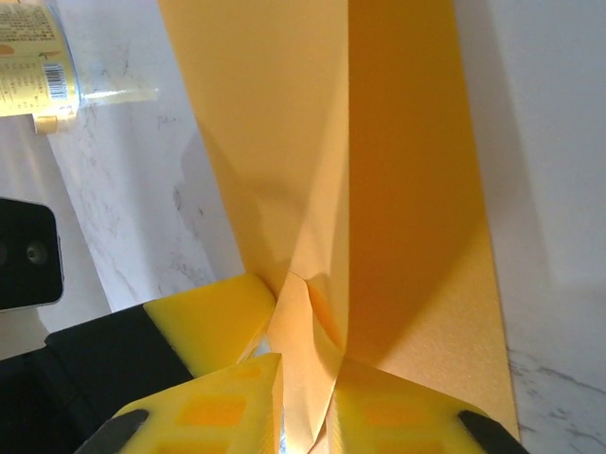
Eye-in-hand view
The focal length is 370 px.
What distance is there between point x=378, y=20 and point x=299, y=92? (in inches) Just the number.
1.1
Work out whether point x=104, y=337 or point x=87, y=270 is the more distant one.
point x=87, y=270
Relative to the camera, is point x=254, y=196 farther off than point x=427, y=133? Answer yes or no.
Yes
